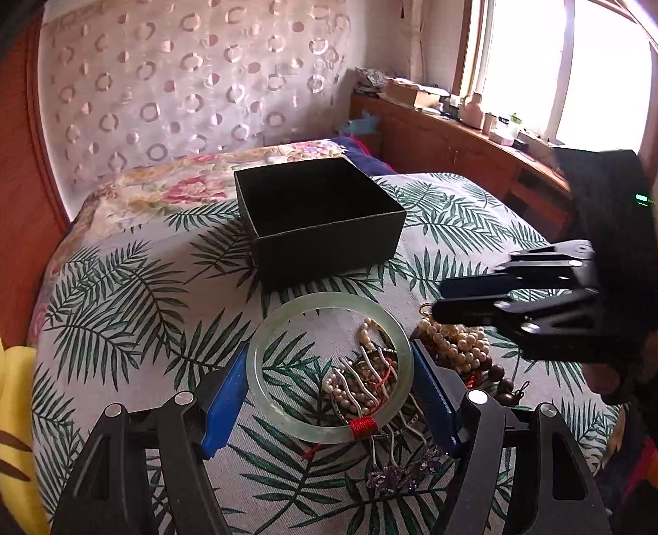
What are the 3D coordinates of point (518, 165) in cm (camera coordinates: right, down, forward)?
(91.5, -50.6, 97.1)

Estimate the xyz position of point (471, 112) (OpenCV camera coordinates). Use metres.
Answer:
(0.882, -0.979, 1.270)

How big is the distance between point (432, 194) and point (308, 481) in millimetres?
386

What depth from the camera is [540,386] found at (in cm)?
15.5

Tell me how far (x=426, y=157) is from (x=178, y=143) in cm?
172.6

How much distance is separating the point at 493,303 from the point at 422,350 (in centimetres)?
6.7

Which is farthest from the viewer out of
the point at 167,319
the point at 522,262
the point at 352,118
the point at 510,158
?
the point at 352,118

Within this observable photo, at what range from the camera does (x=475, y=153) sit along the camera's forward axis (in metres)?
1.18

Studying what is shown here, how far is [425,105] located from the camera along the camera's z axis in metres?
1.45

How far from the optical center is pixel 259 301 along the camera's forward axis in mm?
206

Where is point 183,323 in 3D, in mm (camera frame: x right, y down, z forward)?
(-115, 43, 184)

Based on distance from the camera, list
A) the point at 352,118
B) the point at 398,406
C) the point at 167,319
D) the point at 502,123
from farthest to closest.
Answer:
1. the point at 352,118
2. the point at 502,123
3. the point at 167,319
4. the point at 398,406

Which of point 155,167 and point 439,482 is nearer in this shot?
point 439,482

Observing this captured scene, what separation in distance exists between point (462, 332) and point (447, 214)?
8.29 inches

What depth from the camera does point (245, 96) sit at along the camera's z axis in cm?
156.9

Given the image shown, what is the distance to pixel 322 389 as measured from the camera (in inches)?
6.22

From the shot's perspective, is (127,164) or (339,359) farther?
(127,164)

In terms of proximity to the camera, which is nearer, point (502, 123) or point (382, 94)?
point (502, 123)

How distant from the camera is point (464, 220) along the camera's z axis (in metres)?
0.33

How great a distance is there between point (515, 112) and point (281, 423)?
1842 millimetres

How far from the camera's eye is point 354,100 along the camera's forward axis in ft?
6.20

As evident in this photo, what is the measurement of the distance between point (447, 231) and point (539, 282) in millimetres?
167

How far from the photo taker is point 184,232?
0.27m
